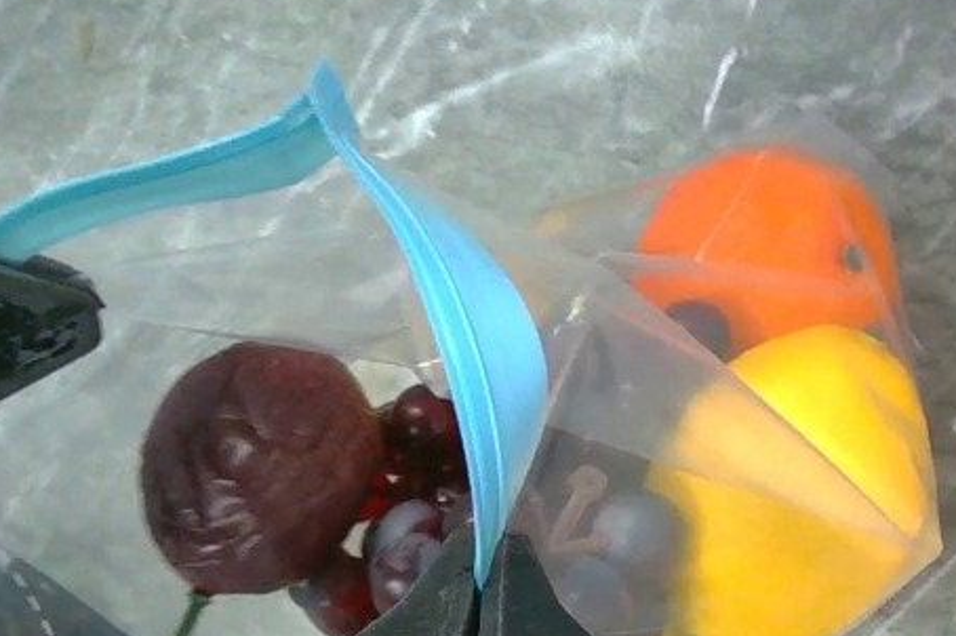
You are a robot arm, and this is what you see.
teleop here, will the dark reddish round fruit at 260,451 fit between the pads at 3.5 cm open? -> no
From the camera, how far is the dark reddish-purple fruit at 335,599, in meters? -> 0.217
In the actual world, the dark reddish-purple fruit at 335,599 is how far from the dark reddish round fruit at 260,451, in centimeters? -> 4.2
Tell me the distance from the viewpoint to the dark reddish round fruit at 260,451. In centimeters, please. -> 19.9
